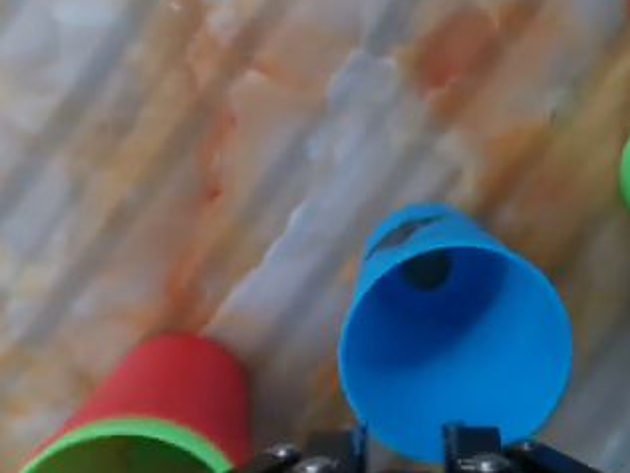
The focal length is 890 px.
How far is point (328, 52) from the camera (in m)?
0.350
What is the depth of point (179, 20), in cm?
34.2
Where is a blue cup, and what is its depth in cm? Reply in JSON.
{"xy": [456, 344], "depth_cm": 36.1}
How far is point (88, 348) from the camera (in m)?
0.367
